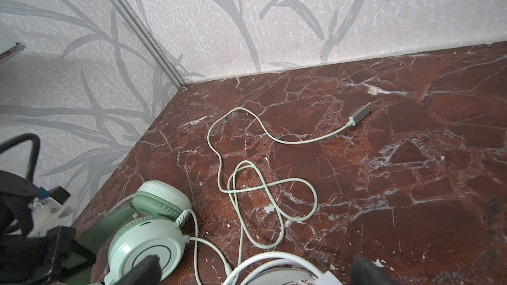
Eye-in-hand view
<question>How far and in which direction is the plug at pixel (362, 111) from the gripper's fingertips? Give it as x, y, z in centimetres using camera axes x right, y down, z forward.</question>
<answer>(19.8, -12.0, 25.4)</answer>
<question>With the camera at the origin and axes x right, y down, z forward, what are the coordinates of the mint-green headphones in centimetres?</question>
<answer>(-14.1, 10.7, 27.2)</answer>
